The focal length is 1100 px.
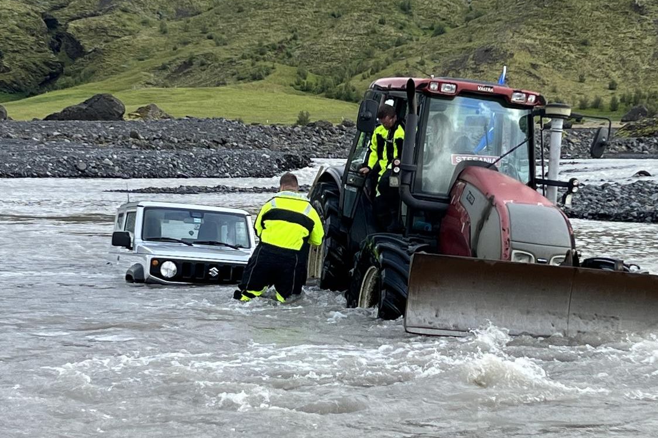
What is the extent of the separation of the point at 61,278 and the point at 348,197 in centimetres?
460

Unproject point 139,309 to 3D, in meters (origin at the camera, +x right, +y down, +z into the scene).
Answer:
(-2.05, 0.97, 12.02)

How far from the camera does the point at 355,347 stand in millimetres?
9557

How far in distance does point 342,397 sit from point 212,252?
6168 millimetres

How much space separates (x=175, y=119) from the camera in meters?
60.0

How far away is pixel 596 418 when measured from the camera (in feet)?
24.1

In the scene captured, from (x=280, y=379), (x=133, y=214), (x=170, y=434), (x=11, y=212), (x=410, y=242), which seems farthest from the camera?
(x=11, y=212)

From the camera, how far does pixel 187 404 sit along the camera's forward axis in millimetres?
7596

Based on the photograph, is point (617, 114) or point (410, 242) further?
point (617, 114)

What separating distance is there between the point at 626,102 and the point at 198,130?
34.9 meters

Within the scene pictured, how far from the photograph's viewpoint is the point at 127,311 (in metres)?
11.8

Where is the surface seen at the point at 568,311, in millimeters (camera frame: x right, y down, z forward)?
(2024, 782, 9256)

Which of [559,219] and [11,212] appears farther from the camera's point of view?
[11,212]

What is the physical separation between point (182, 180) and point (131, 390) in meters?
27.4

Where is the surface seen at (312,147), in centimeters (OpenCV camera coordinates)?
(-73, -325, 5030)

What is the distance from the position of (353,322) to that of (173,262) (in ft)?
11.1

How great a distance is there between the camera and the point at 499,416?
7.38 meters

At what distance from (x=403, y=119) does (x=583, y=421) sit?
4.45 metres

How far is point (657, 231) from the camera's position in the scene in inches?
859

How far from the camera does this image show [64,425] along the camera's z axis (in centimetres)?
707

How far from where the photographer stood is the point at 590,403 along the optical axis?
7755mm

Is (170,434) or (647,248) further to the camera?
(647,248)

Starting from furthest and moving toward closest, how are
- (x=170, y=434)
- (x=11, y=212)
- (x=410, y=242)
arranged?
(x=11, y=212)
(x=410, y=242)
(x=170, y=434)
